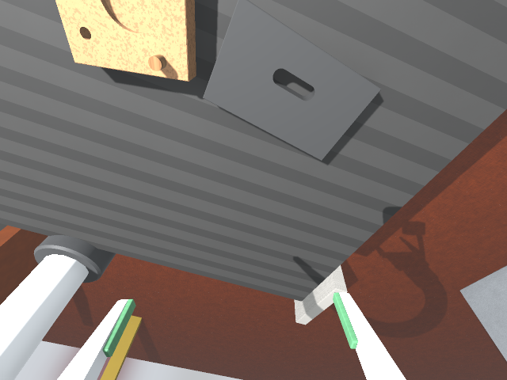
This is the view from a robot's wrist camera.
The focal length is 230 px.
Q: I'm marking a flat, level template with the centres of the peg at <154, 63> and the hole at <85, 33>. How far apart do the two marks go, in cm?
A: 4.8
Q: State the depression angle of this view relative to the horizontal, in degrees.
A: 52
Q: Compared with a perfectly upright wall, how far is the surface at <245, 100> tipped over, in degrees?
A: 90
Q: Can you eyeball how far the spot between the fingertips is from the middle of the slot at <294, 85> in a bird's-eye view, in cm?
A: 7.5
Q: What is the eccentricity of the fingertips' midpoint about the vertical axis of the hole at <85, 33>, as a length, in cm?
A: 14.6
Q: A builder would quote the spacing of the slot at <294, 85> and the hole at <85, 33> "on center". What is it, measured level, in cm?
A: 13.9
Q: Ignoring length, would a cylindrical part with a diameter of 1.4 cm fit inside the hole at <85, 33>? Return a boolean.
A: false
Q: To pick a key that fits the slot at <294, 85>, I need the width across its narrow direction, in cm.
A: 1.1
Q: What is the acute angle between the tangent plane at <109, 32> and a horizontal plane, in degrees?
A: 0
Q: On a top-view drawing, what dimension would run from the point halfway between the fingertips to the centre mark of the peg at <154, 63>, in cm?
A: 10.4
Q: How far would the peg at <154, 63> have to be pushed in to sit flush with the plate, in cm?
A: 0.9
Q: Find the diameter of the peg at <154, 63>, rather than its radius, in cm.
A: 0.8
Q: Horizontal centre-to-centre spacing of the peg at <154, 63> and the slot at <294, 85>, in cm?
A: 9.2
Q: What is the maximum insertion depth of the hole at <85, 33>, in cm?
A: 0.8
